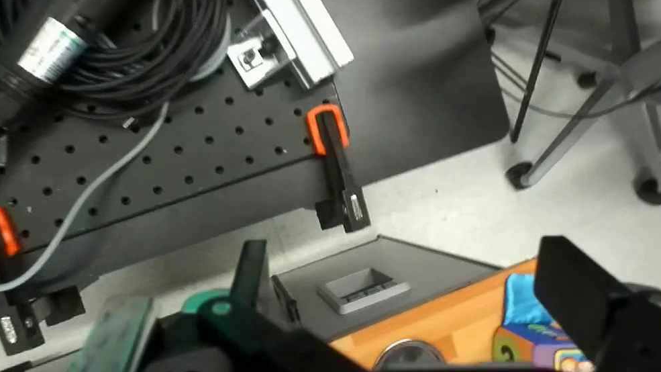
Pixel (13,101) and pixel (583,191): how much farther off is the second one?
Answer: 0.928 meters
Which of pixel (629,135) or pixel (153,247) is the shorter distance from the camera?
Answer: Pixel (153,247)
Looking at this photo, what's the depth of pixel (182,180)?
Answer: 0.417 meters
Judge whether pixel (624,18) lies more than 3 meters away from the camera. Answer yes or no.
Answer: No
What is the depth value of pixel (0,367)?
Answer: 1.017 meters
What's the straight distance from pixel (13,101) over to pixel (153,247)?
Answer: 0.149 meters
